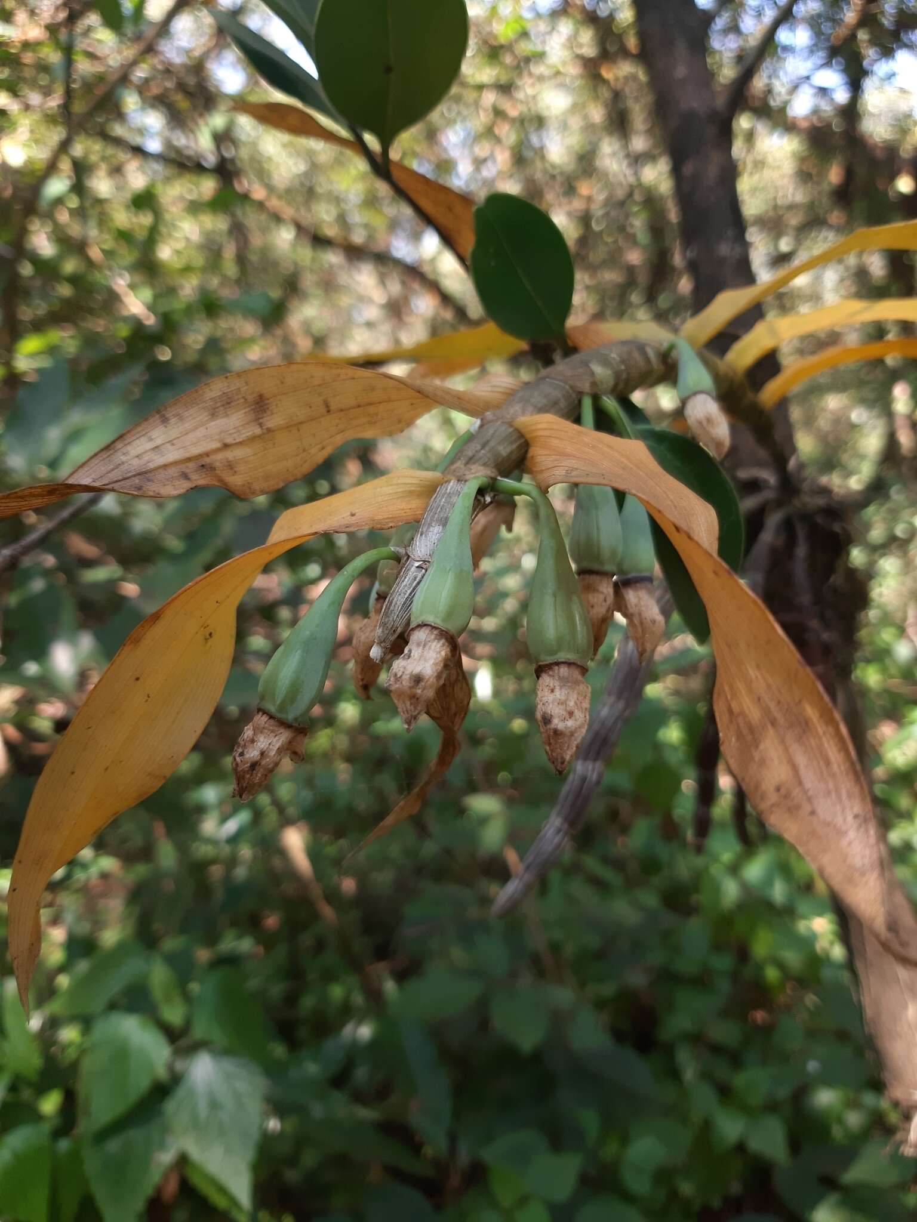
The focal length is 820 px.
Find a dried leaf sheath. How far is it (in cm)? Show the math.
Location: (163, 698)
Endpoints: (9, 936), (401, 471)
Apparent span = √((401 - 9)² + (936 - 471)²) = 608 px
Physical span ≈ 10.8 cm
Depth = focal length · physical span / apparent span = 820 · 10.8 / 608 = 14.6 cm
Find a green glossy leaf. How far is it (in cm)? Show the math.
Location: (716, 495)
Endpoints: (689, 439), (705, 639)
Apparent span = √((705 - 689)² + (639 - 439)²) = 201 px
Physical span ≈ 5.0 cm
Depth = focal length · physical span / apparent span = 820 · 5.0 / 201 = 20.4 cm
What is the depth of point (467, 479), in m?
0.145
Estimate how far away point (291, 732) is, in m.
0.146
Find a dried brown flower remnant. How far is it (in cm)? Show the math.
Location: (562, 710)
Endpoints: (562, 663), (562, 771)
Apparent span = 771 - 663 = 108 px
Physical span ≈ 1.8 cm
Depth = focal length · physical span / apparent span = 820 · 1.8 / 108 = 13.7 cm
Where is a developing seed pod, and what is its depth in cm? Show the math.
Location: (557, 642)
Endpoints: (541, 493), (565, 767)
Apparent span = √((565 - 541)² + (767 - 493)²) = 275 px
Physical span ≈ 4.7 cm
Depth = focal length · physical span / apparent span = 820 · 4.7 / 275 = 14.0 cm
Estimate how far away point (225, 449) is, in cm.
15.1
